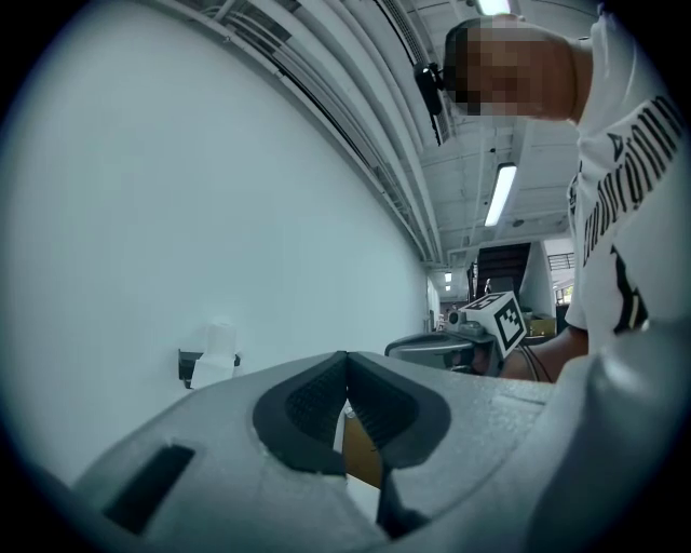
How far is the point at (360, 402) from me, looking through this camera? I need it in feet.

0.3

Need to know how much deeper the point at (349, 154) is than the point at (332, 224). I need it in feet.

0.9

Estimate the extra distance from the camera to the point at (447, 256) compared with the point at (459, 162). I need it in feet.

6.1

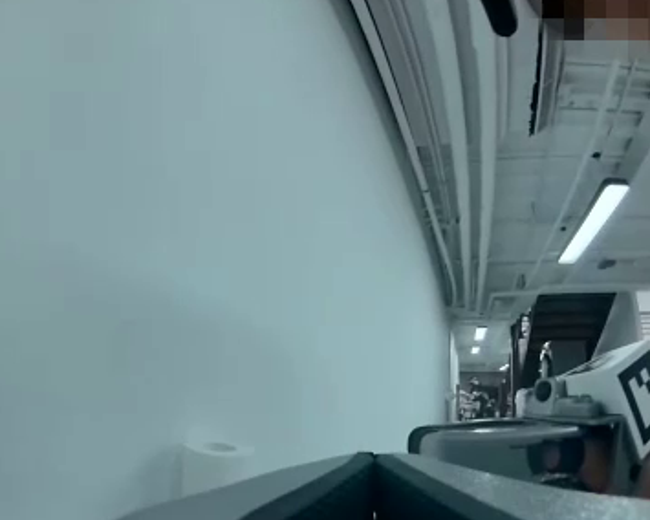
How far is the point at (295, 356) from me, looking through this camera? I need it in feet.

1.7

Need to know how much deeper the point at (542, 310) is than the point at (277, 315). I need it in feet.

9.0

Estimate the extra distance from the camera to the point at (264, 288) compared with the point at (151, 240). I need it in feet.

0.6

